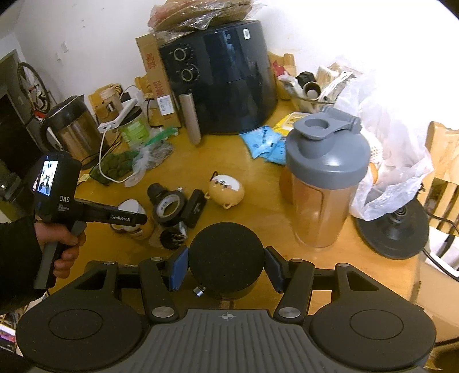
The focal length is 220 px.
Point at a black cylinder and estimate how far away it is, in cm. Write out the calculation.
Pixel: (227, 258)
Endpoints: (206, 294), (244, 226)
Apparent size = √((244 − 206)² + (294 − 226)²) = 78 px
Actual size ≈ 4.9 cm
Depth = focal length × actual size / apparent size = 220 × 4.9 / 78 = 13.8 cm
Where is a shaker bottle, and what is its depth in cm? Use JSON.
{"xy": [324, 184], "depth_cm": 18.0}
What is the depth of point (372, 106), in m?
0.304
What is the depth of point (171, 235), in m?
0.350
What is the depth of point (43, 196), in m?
0.183
